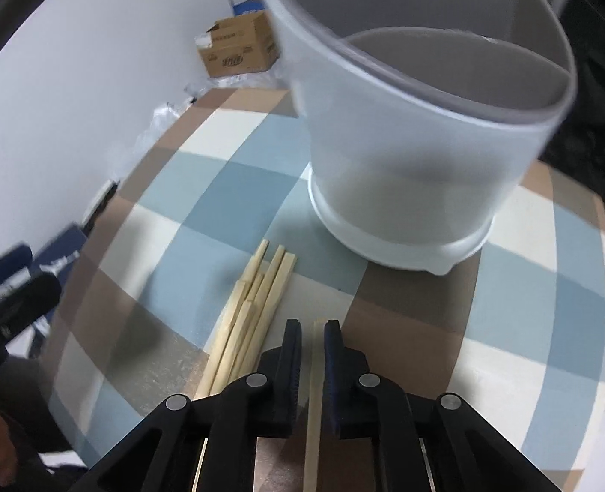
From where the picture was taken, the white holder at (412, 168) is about 68 mm away.
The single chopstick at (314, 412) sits 107 mm from the camera.
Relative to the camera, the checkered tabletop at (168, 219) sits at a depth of 176 mm.
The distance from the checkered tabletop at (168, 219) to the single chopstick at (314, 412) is 159 mm.
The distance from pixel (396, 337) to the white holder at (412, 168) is 85 mm.
